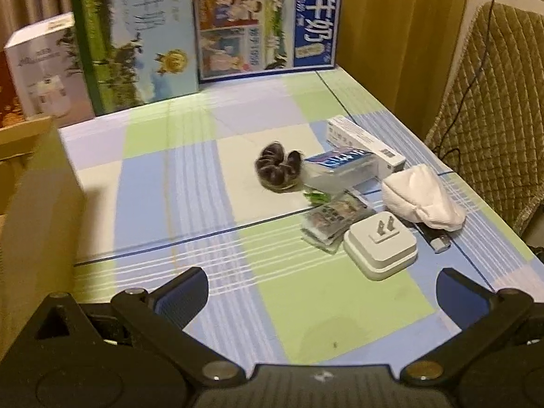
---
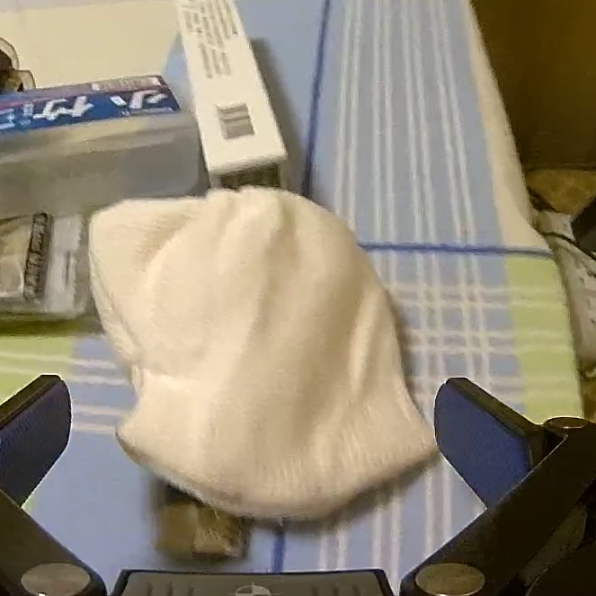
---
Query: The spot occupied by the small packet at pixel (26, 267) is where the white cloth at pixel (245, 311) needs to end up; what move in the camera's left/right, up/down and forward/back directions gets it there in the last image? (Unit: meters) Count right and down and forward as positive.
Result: -0.078, -0.008, 0.054
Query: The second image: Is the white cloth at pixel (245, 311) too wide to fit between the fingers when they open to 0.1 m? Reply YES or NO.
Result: NO
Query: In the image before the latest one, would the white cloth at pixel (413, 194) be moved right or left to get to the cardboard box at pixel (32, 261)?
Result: left
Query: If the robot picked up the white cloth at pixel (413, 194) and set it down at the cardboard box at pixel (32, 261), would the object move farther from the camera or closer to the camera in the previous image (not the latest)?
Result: closer
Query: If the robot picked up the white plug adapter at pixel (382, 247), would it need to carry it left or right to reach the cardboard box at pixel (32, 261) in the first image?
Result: left
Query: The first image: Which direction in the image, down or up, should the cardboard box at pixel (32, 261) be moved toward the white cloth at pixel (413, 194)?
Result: up
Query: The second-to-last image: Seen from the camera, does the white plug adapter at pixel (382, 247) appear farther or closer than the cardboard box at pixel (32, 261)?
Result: farther
